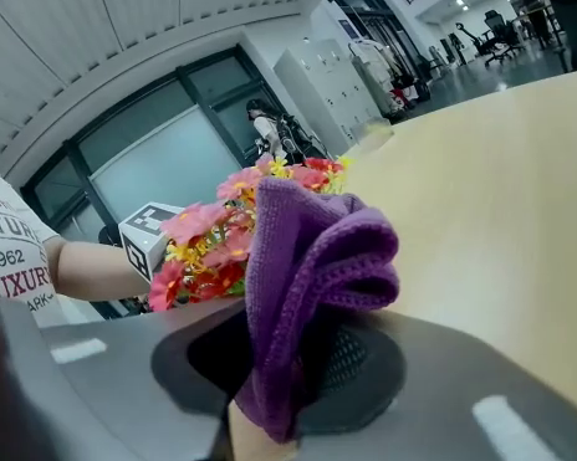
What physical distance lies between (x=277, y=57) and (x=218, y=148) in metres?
1.561

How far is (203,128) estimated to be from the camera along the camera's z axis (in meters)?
2.114

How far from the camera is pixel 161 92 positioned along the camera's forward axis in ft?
6.023

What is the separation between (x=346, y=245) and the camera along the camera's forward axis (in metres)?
0.075

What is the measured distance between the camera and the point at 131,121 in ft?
5.803

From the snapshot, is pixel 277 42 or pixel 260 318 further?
pixel 277 42

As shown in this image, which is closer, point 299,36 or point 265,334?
point 265,334

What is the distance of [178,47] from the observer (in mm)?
1436

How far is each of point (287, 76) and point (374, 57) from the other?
171.3 centimetres

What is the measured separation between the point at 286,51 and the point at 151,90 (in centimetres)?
186.9

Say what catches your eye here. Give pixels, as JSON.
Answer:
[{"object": "purple cloth", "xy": [307, 254]}]

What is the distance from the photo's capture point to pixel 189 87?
1.880 metres

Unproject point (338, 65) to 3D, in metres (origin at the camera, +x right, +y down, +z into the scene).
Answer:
(0.677, -2.097, 1.822)

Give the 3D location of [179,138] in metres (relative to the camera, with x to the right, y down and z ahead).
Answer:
(-1.415, -1.158, 2.025)

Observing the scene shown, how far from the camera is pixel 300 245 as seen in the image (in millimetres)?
75

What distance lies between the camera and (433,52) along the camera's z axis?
10.656ft

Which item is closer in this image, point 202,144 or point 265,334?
point 265,334

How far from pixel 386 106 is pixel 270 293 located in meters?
3.326
